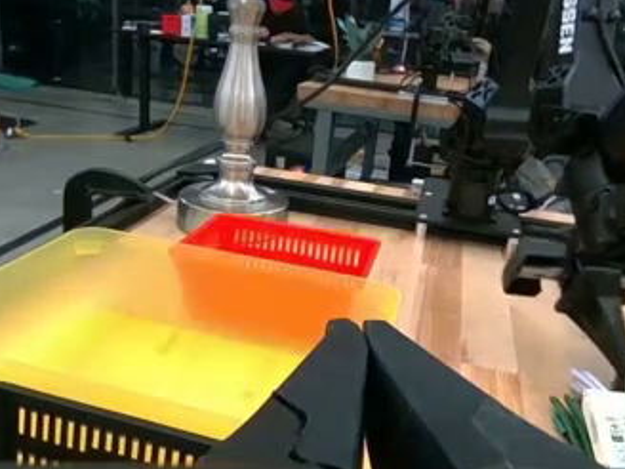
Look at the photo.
Query: Tell me which of pixel 504,164 and pixel 584,164 sits nearer to the lens.
Result: pixel 584,164
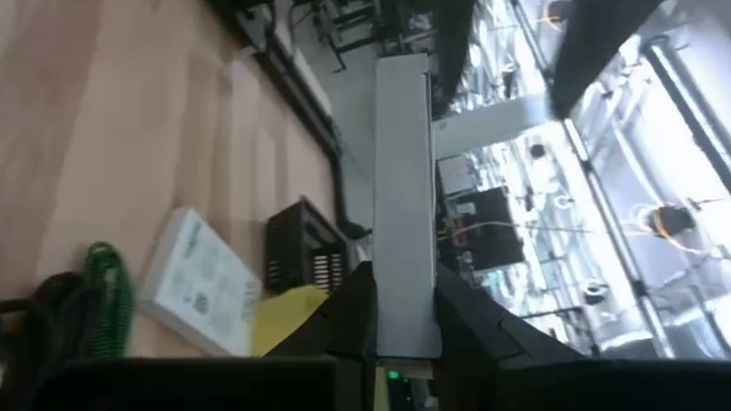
Query: Tell me which of pixel 686,28 and pixel 421,308 sits nearer to the lens.
Result: pixel 421,308
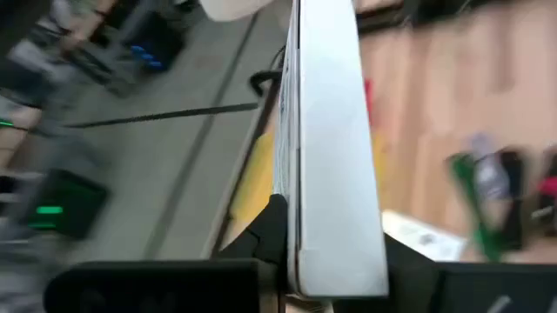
Query: Tell me which of pixel 115,31 and pixel 393,249 sits nearer to the lens.
Result: pixel 393,249
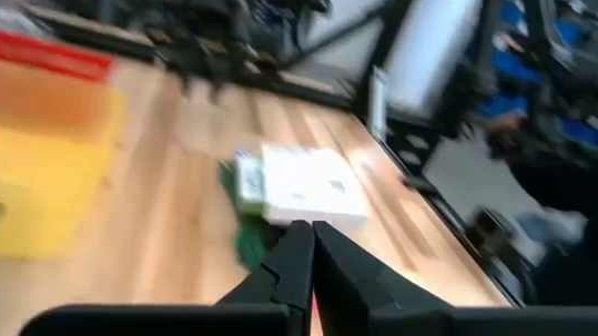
Query: Tell me which of pixel 375,276 and pixel 384,254 sits nearer to the lens.
Result: pixel 375,276
